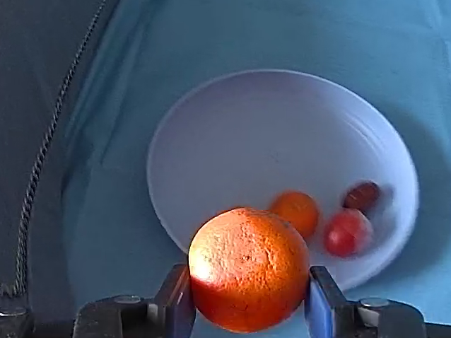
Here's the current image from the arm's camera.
Width of the orange fruit at pixel (246, 257) greater than 7.4 cm?
A. No
B. Yes
A
